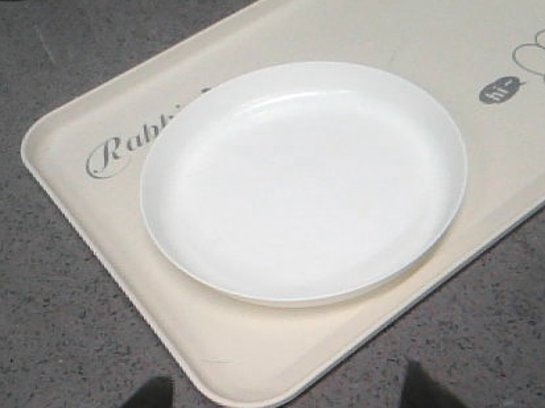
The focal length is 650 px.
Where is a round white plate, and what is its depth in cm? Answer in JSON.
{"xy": [301, 184], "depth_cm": 37.7}
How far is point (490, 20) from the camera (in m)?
0.449
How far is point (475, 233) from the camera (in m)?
0.344
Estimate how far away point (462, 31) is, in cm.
44.6
